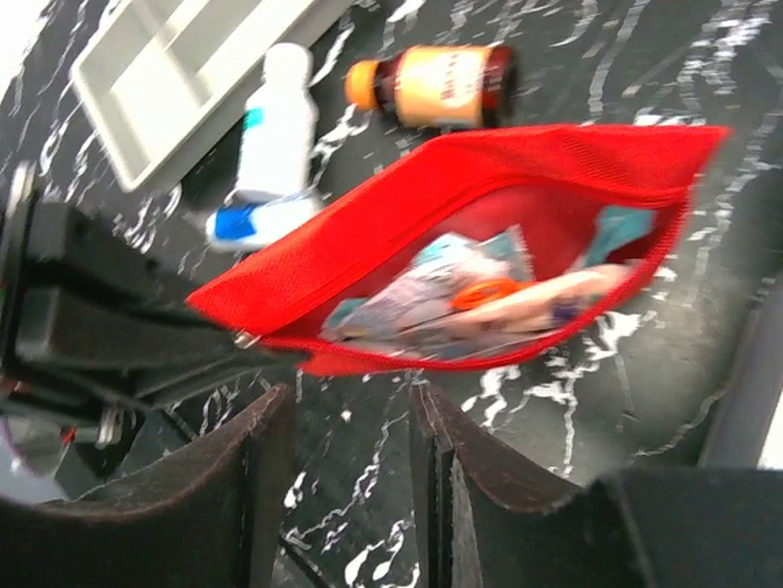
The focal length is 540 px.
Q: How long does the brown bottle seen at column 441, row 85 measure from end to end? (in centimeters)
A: 10.4 centimeters.
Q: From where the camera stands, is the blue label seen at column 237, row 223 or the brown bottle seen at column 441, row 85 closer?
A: The brown bottle.
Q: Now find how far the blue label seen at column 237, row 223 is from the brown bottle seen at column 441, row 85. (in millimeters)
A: 161 millimeters.
